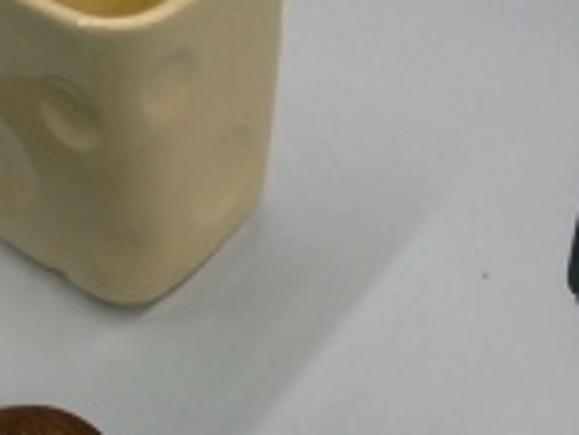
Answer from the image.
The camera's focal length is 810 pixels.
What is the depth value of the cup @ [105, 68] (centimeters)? It's about 19 centimeters away.
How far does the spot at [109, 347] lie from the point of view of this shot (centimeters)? It's 25 centimeters away.
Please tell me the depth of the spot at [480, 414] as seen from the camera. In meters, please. It's 0.25 meters away.
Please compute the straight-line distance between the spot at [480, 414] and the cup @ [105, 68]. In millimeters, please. The distance is about 149 millimeters.
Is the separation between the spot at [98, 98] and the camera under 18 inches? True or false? true
